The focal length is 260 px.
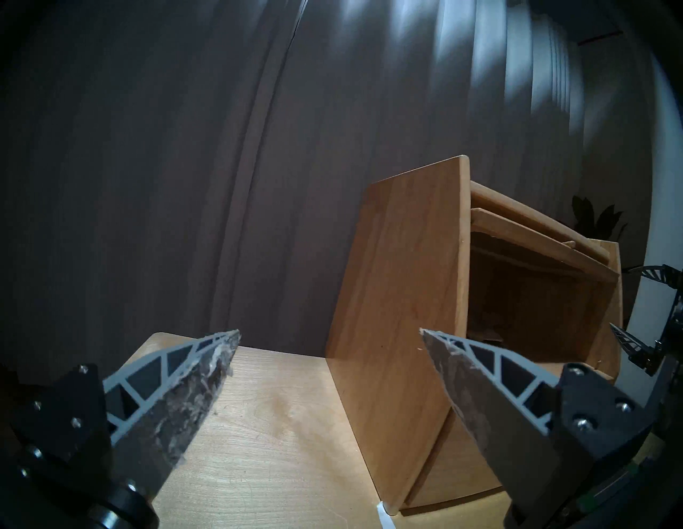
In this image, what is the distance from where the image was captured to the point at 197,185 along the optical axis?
0.91 m

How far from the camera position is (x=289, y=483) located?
254 millimetres

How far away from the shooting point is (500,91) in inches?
47.27

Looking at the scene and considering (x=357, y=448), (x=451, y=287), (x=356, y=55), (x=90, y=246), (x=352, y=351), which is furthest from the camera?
(x=356, y=55)

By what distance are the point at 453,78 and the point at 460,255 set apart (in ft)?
4.45

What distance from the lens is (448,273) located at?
24.9 cm

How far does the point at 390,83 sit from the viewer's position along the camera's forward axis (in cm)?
107.1

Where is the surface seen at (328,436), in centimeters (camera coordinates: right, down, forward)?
(-1.3, 24.2, 34.2)

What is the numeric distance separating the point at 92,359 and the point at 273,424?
1.07 m

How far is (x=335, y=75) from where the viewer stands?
1002mm

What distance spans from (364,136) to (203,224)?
29.07 inches

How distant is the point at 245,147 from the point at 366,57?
2.188 feet

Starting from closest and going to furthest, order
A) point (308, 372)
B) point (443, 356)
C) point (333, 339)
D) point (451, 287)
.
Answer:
point (443, 356)
point (451, 287)
point (308, 372)
point (333, 339)

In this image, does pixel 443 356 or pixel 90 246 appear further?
pixel 90 246

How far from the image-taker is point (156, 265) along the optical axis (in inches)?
35.82

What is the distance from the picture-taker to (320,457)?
0.30 meters

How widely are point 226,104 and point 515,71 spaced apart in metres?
1.55

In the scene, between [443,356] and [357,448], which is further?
[357,448]

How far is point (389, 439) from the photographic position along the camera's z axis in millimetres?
278

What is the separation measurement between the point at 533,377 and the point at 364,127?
1.17m

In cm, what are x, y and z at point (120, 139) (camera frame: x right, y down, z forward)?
(-79.5, -45.5, 80.6)

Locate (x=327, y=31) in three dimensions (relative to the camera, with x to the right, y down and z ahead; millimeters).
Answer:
(-43, -985, 963)

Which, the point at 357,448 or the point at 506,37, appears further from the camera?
the point at 506,37
